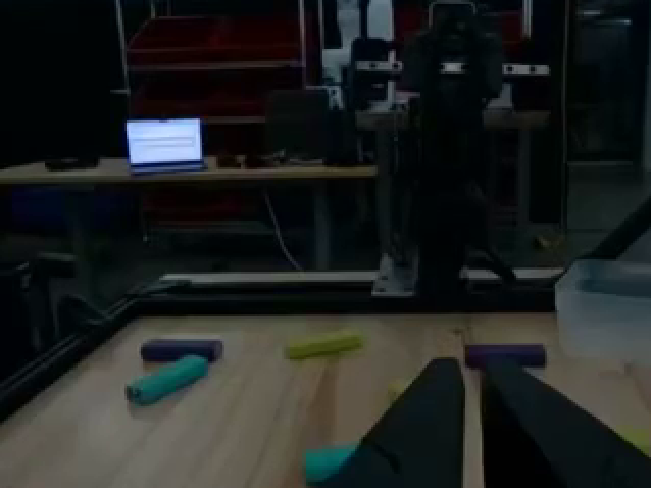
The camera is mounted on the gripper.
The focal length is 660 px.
Of pixel (243, 96) and pixel (525, 327), which sits deeper in the scene?
Answer:
pixel (243, 96)
Please tell me the depth of pixel (315, 148) as seen from the camera. Report lengths in meters. Leave out the unit.
Answer:
3.03
Checking: how far is pixel (439, 299) from my camera right now (meters)? Leave out the unit.
Answer:
0.77
Which has more distance from the camera: pixel (188, 407) or pixel (213, 209)?
Answer:
pixel (213, 209)
distance from pixel (439, 299) to pixel (213, 209) (meters)? Leave out the unit.
Answer:
3.14
How far does pixel (211, 262) lie from the point of view of this shot (meters)? Leave out the unit.
Answer:
3.91
How much distance lies between pixel (525, 327) and pixel (243, 96), point to point (meters)? Leave out the unit.
Answer:
3.40
